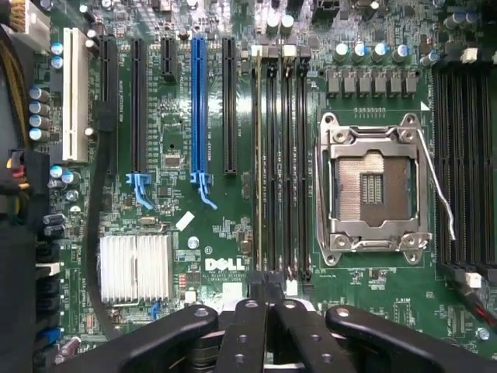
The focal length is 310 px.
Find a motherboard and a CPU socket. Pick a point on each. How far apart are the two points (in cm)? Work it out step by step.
Motherboard: at (278, 131), depth ≈ 20.6 cm
CPU socket: at (370, 169), depth ≈ 20.4 cm
Difference in the image plane ≈ 6.6 cm
Depth difference = 20.6 − 20.4 = 0.2 cm
Distance = √(difference in the image plane² + depth difference²) = √(6.6² + 0.2²) = 6.6 cm
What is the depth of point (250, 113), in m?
0.208
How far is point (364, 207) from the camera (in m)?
0.204
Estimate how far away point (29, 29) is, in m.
0.188
